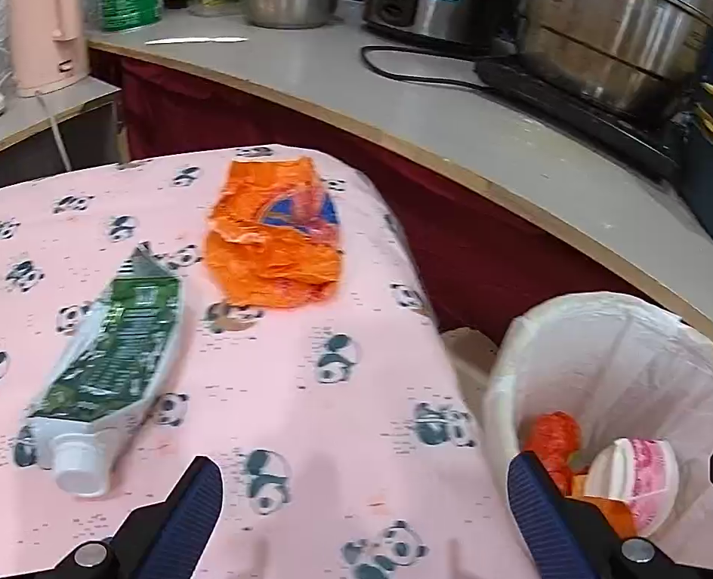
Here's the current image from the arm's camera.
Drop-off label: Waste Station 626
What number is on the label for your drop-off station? 626
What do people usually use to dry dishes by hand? A tea towel
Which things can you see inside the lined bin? A red-orange item, a pink and white container and something orange
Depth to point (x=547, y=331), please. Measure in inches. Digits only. 11.5
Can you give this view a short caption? Empty packaging on a table beside a bin
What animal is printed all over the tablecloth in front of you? Pandas
